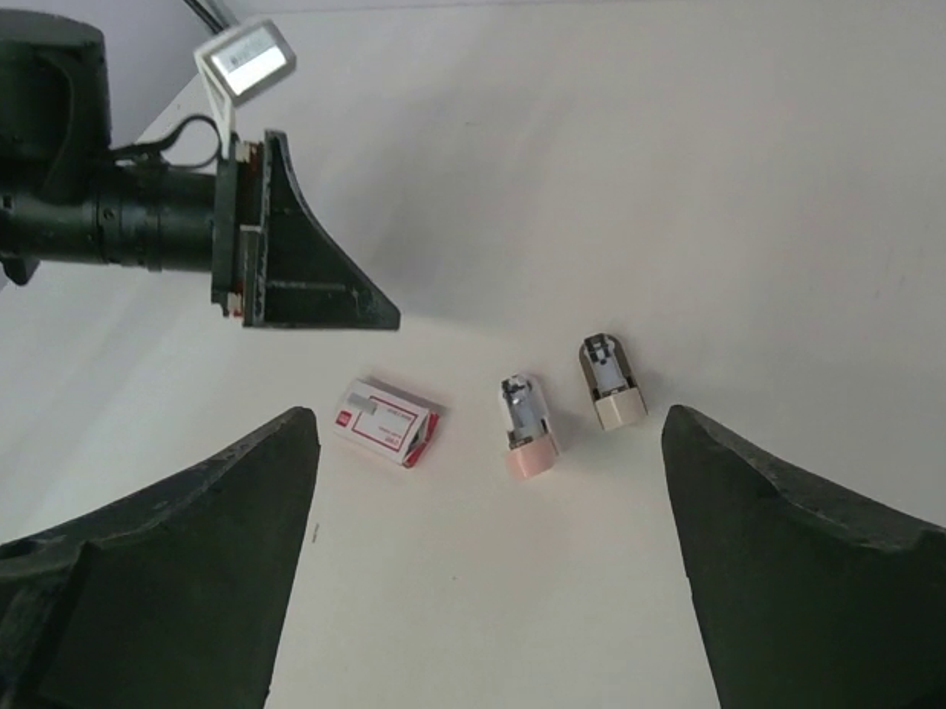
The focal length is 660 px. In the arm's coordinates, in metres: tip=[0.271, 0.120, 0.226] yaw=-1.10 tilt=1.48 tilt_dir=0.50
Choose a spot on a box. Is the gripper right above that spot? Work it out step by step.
Box: pixel (385, 419)
Going straight down, the gripper lands at: (643, 610)
Gap right in the image: about -0.146 m
Gap up in the image: about 0.124 m
Image right, in the arm's axes = (cos(yaw), sin(yaw)) = (cos(-1.10), sin(-1.10)) = (0.454, -0.891)
Image up, in the arm's axes = (-sin(yaw), cos(yaw)) = (0.891, 0.454)
Move = gap right * image right + gap up * image up = -0.146 * (0.454, -0.891) + 0.124 * (0.891, 0.454) = (0.044, 0.186) m
New position = tip + move = (0.271, 0.120) + (0.044, 0.186) = (0.315, 0.306) m
Length of the move = sqrt(0.044^2 + 0.186^2) = 0.191 m
Lined up (within 0.02 m)? 0.191 >= 0.02, so no
